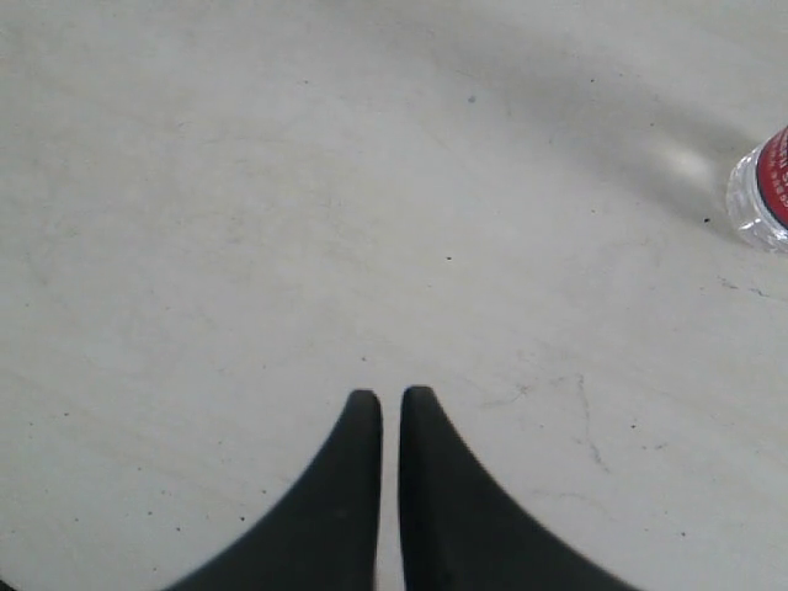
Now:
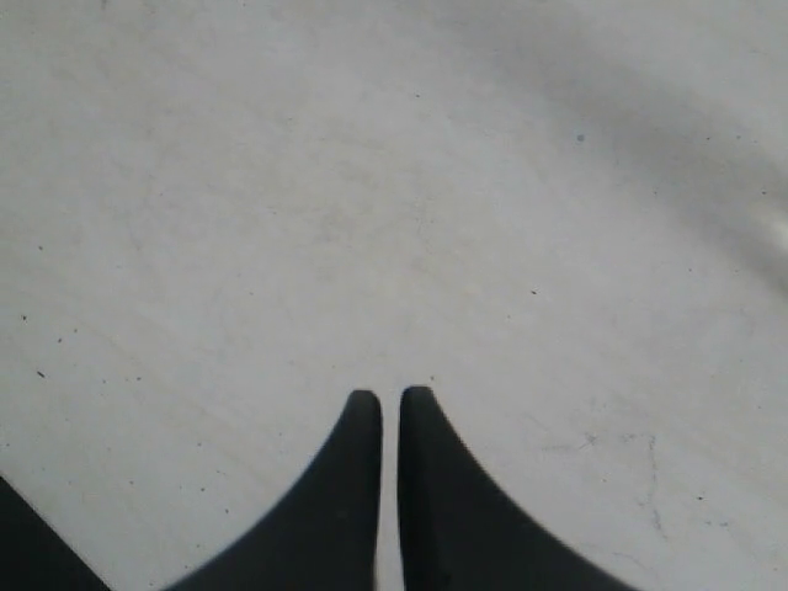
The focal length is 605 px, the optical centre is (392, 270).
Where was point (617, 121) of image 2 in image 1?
[504, 77]
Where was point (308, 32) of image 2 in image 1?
[184, 34]
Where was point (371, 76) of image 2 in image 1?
[256, 69]
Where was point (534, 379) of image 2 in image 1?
[462, 342]
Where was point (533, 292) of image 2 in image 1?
[449, 258]
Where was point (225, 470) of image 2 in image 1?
[170, 489]
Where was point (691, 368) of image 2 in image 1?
[607, 304]
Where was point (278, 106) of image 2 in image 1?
[166, 114]
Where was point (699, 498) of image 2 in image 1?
[633, 426]
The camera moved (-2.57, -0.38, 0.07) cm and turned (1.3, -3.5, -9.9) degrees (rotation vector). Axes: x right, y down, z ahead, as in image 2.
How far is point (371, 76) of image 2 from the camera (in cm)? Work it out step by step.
In image 1: (256, 69)
Lens distortion: small
Without the rotation = (256, 69) rotated by (-1.3, 3.5, 9.9) degrees = (330, 69)
Disparity in x = 330 − 371 = -41 px
Pixels from centre = 330 − 392 = -62 px
Depth = (focal length × move right − pixels from centre × move ahead) / disparity = (605 × (-2.57) − (-62) × 0.07) / (-41) = (-1554.85 − (-4.34)) / (-41) = -1550.51 / (-41) = 37.8 cm
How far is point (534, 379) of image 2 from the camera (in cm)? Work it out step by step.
In image 1: (462, 342)
Lens distortion: small
Without the rotation = (462, 342) rotated by (-1.3, 3.5, 9.9) degrees = (485, 371)
Disparity in x = 485 − 534 = -49 px
Pixels from centre = 485 − 392 = 93 px
Depth = (focal length × move right − pixels from centre × move ahead) / disparity = (605 × (-2.57) − 93 × 0.07) / (-49) = (-1554.85 − 6.51) / (-49) = -1561.36 / (-49) = 31.9 cm
